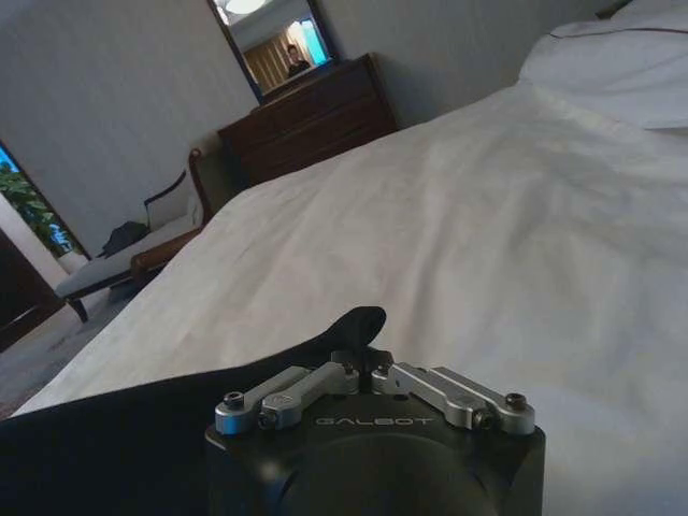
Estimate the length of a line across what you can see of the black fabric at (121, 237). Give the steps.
Physical size: about 39.1 cm
Edges: (103, 248), (143, 225)
Size in pixels = sqrt((143 - 103)^2 + (248 - 225)^2) = 46 px
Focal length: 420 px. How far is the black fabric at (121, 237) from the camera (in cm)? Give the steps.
Depth = focal length * physical size / size in pixels = 420 * 39.1 / 46 = 357.0 cm
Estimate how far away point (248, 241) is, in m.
0.89
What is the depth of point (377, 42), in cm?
297.0
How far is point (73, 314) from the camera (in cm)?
400.8
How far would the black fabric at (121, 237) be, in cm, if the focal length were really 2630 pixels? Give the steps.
Depth = focal length * physical size / size in pixels = 2630 * 39.1 / 46 = 2235.5 cm
